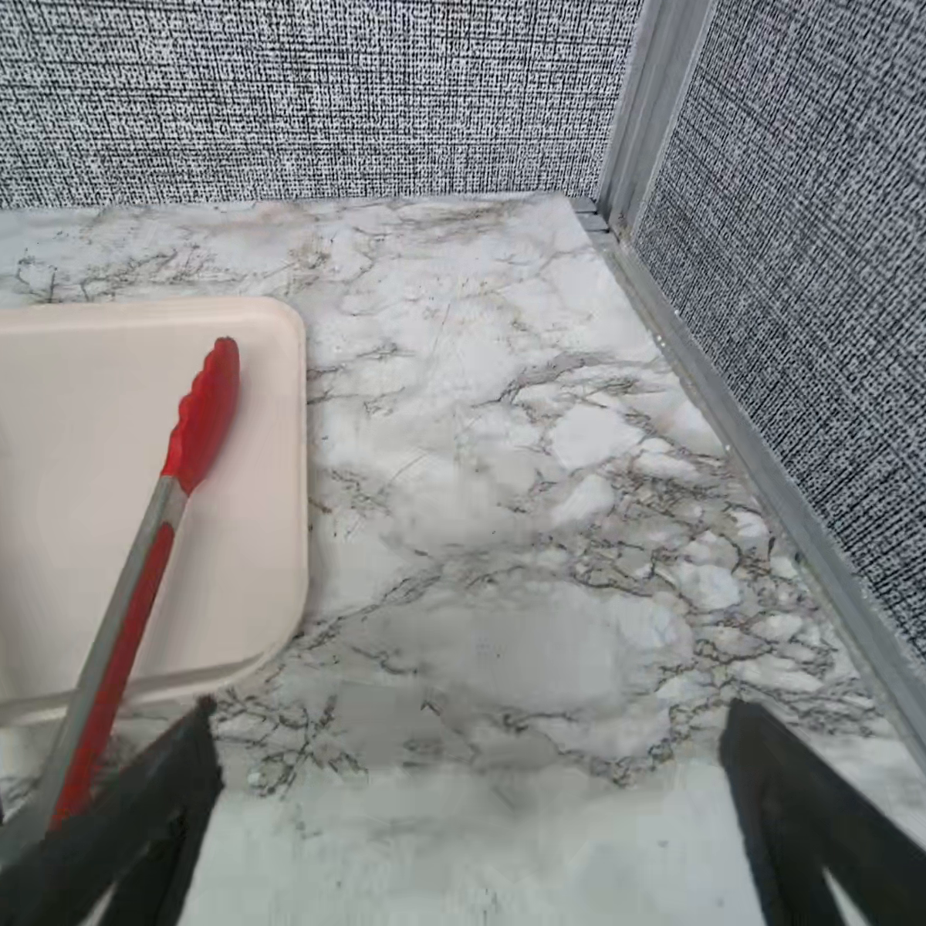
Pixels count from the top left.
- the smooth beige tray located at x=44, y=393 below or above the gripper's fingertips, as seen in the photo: above
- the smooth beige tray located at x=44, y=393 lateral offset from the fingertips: left 23.2 cm
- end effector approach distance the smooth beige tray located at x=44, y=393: 19.8 cm
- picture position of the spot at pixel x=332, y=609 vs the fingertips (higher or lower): higher
